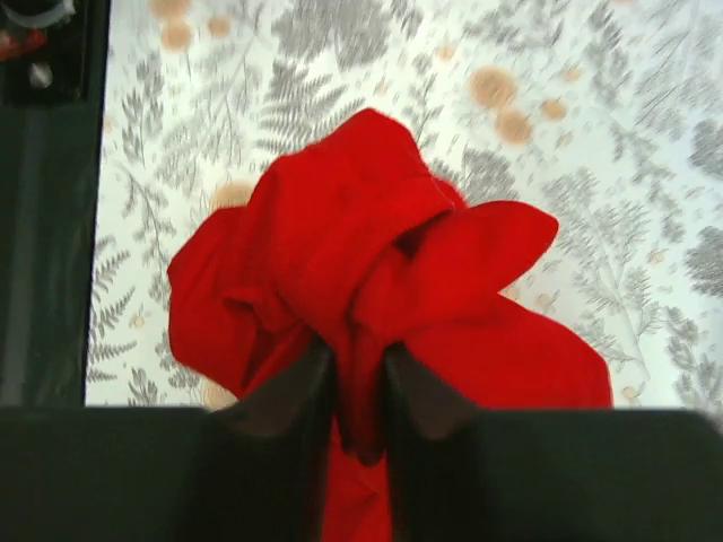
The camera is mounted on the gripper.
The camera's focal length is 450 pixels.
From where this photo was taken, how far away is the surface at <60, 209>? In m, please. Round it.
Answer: It's about 0.36 m away.
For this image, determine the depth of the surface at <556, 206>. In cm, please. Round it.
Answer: I'd say 35 cm.
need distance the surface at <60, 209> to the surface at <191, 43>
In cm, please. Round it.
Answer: About 18 cm apart.
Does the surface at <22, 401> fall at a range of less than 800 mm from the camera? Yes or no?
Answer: yes
